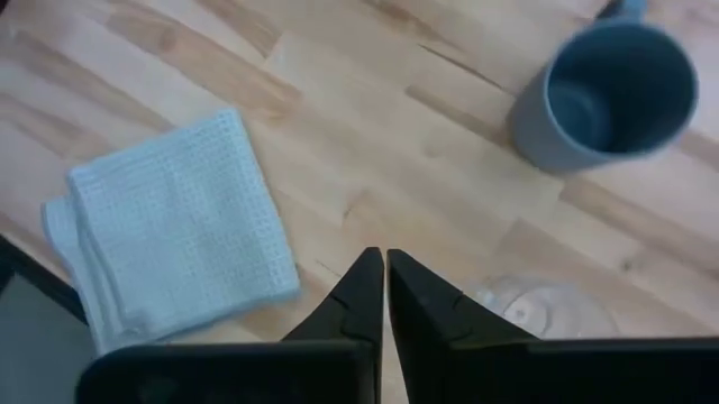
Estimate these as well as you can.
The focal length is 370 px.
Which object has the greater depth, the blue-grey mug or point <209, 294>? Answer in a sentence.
Point <209, 294> is deeper.
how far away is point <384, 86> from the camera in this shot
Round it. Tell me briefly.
Roughly 32 centimeters from the viewpoint.
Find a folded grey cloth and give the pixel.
<170, 236>
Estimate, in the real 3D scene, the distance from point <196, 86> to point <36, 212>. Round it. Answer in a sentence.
They're about 20 centimeters apart.
